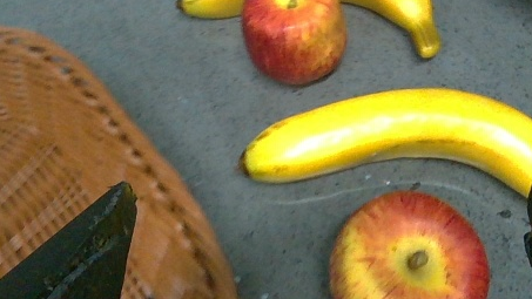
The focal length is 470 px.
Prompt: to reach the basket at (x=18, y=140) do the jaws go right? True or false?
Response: False.

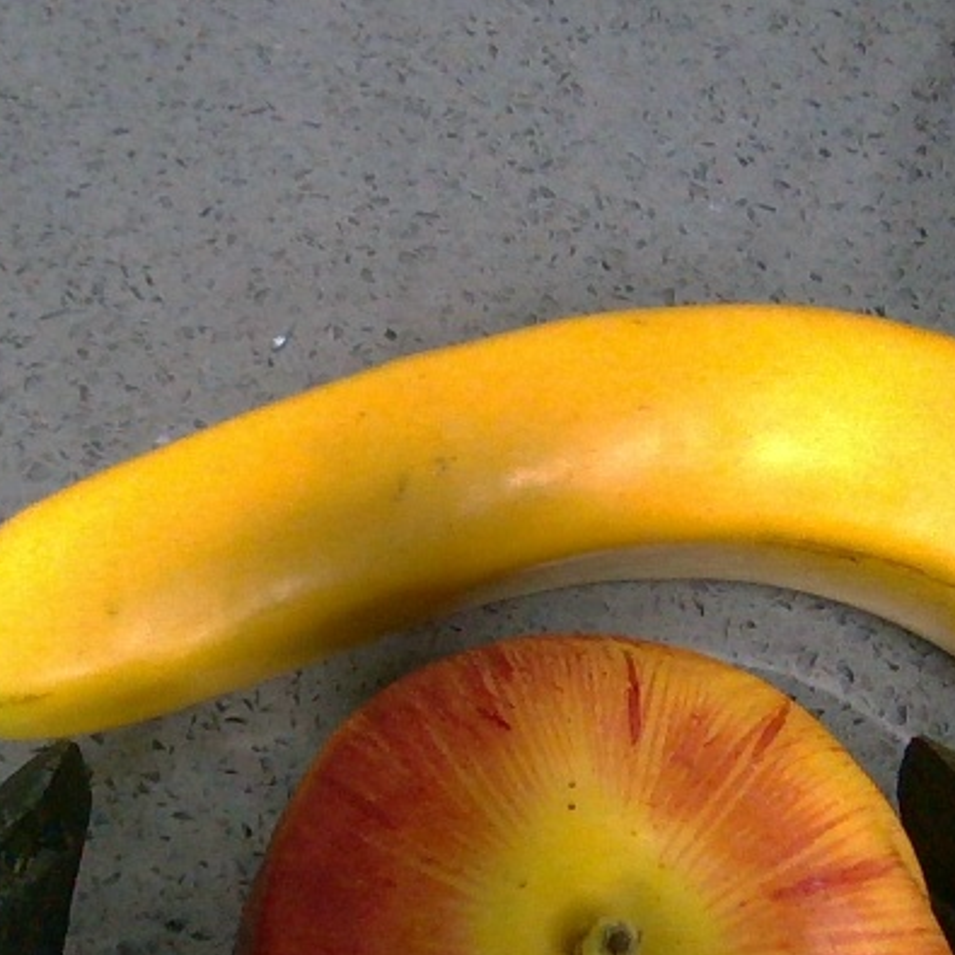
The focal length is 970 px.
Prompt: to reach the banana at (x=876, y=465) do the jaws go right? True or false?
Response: True.

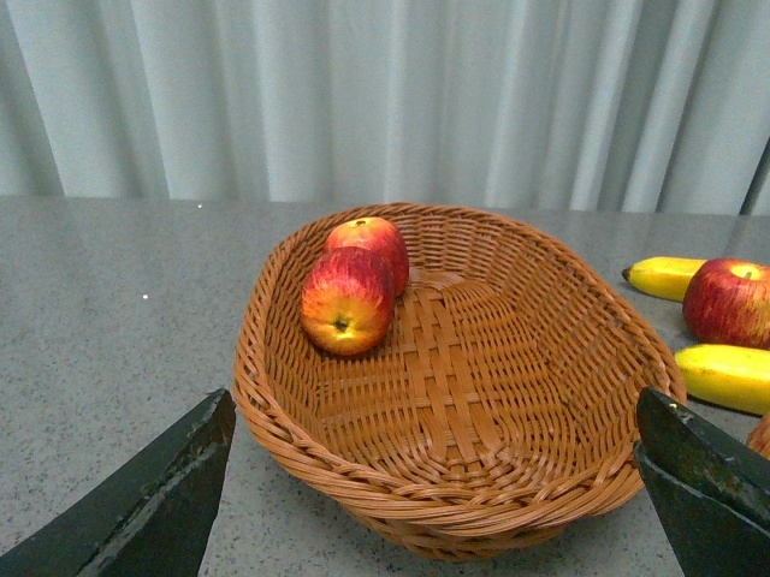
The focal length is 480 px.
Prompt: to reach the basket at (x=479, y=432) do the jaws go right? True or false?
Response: True.

